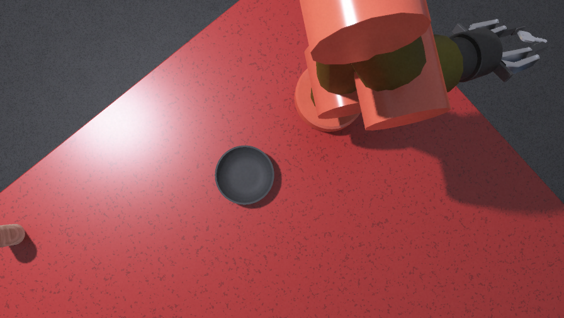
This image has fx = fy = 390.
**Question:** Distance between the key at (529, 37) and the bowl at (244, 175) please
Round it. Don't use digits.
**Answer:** Nineteen inches

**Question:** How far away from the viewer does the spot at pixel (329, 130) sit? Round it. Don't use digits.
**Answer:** Twenty-eight inches

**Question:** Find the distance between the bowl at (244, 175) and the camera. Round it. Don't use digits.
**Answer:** Twenty-seven inches

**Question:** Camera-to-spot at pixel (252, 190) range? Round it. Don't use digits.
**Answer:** Twenty-seven inches

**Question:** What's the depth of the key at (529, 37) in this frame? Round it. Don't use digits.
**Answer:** Twenty-three inches

